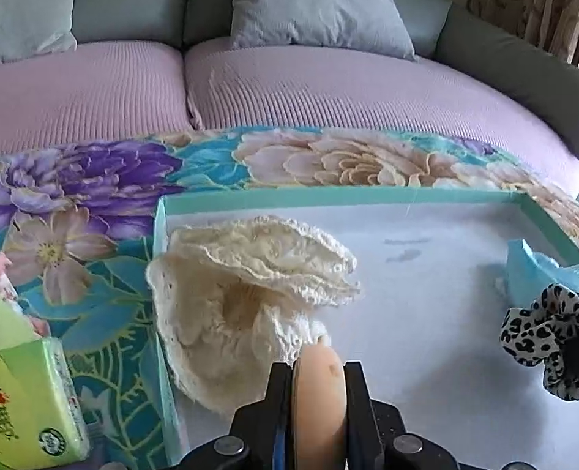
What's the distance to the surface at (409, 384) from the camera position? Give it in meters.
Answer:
0.164
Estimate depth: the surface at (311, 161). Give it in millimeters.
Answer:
317
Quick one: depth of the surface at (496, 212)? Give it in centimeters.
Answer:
27.9
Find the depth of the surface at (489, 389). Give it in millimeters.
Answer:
163
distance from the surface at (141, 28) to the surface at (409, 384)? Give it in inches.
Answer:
34.9
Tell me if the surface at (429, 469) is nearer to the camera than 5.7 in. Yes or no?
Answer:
yes
